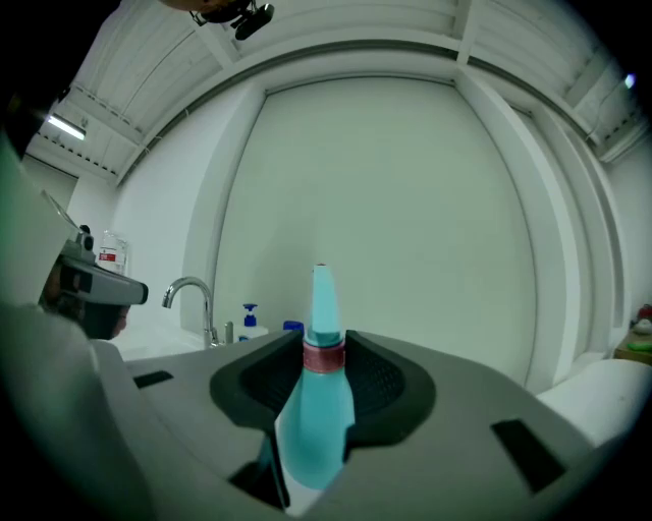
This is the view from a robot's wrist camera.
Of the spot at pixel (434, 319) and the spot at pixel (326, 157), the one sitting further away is the spot at pixel (326, 157).
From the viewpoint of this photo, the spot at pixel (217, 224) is six hundred sixty-eight millimetres away.
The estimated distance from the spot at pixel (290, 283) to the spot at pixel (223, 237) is four hundred thirty millimetres.
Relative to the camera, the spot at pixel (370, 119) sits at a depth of six hundred thirty-four millimetres.
